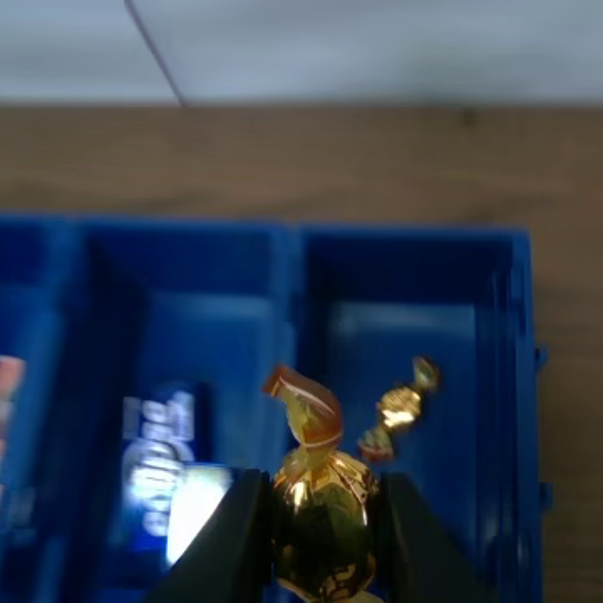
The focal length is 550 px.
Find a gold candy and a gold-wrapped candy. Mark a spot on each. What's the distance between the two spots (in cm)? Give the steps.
Gold candy: pixel (399, 404), depth ≈ 28.6 cm
Gold-wrapped candy: pixel (325, 486), depth ≈ 8.6 cm
Difference in the image plane ≈ 4.2 cm
Depth difference = 28.6 − 8.6 = 20.0 cm
Straight-line distance = √(difference in the image plane² + depth difference²) = √(4.2² + 20.0²) = 20.4 cm
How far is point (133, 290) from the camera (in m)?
0.294
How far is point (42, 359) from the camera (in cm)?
22.6
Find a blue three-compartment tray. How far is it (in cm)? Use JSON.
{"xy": [134, 304], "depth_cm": 29.6}
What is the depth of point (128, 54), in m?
0.308
